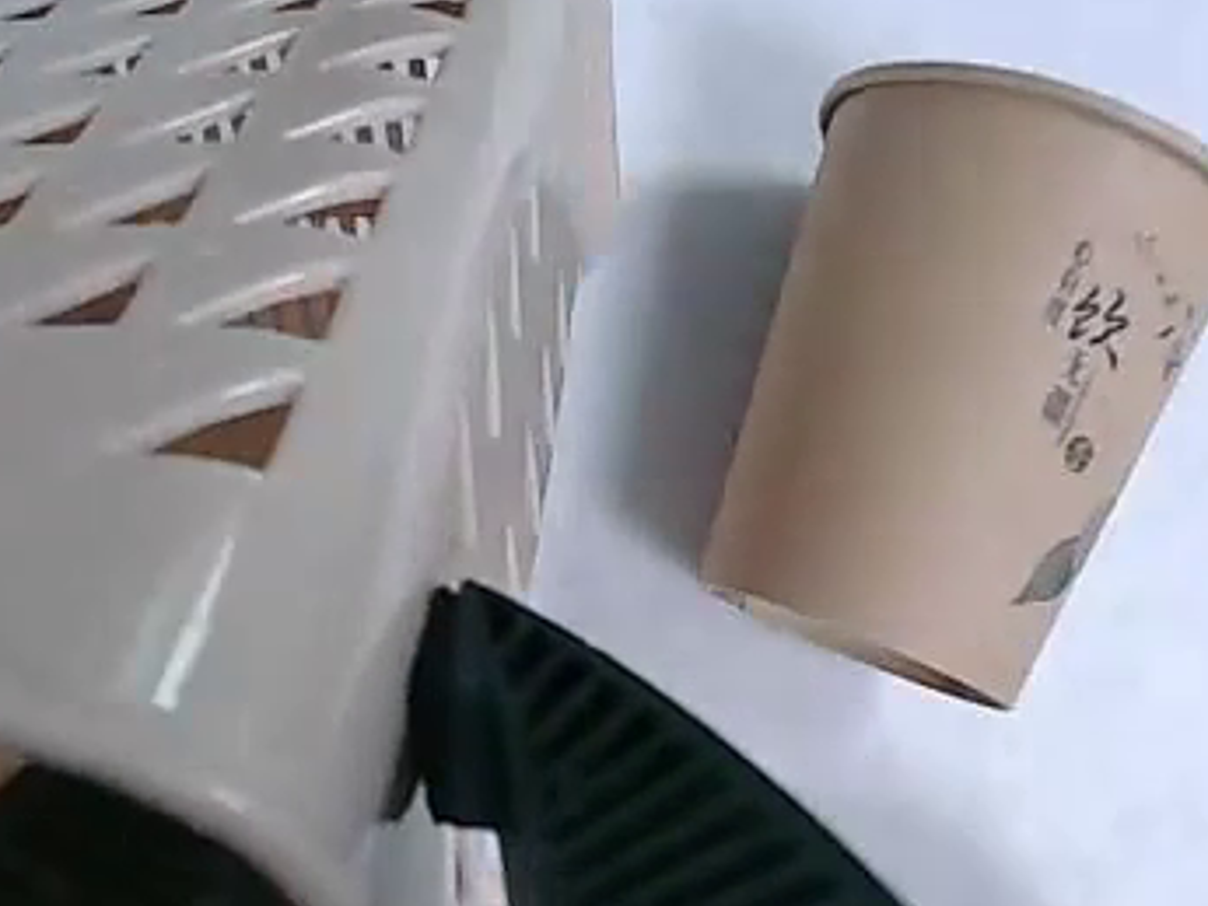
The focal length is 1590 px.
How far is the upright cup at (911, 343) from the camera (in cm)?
24.3
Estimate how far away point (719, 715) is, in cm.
27.9
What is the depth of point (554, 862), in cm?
9.8
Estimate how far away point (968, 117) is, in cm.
24.3
